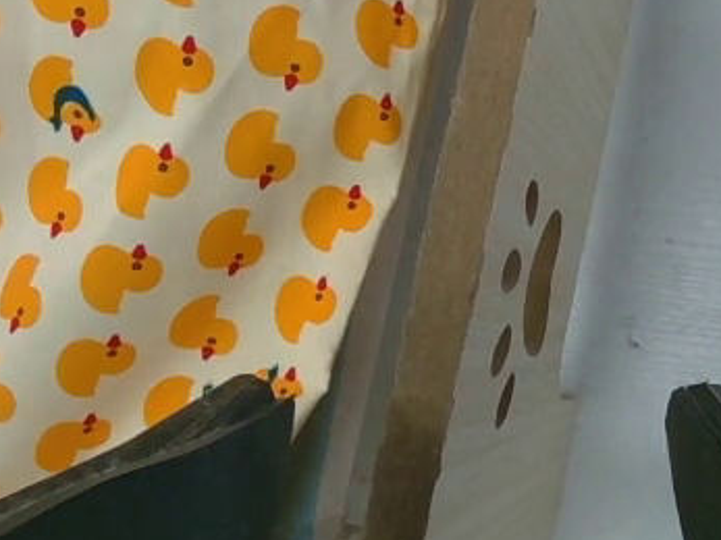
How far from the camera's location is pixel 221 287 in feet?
0.686

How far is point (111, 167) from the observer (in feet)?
0.646

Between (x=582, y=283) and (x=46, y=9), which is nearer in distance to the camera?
(x=46, y=9)

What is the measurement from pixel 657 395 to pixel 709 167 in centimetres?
7.9

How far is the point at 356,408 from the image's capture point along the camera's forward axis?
0.208m

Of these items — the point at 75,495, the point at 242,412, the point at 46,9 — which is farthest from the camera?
the point at 46,9

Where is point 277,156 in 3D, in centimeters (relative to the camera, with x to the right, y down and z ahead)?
(-1.7, -2.4, 20.0)

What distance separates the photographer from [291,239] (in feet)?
0.687

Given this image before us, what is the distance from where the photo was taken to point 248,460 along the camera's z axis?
131mm

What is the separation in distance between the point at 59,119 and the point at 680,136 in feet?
0.647

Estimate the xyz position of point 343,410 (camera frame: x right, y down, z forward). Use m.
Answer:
(-0.003, 0.032, 0.207)

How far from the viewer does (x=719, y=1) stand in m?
0.295

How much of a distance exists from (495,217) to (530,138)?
0.022 metres

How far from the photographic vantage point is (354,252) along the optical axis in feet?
0.688

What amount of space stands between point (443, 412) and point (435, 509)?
1.9cm

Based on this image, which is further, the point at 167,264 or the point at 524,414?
the point at 524,414

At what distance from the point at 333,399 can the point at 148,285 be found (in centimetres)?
4.7

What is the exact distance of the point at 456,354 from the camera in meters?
0.165

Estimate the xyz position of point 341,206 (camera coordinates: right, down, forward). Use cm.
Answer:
(-0.3, -1.4, 20.9)

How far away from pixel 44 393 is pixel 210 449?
0.106 m

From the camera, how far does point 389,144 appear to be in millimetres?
207

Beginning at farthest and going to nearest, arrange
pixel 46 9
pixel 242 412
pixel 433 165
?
1. pixel 433 165
2. pixel 46 9
3. pixel 242 412
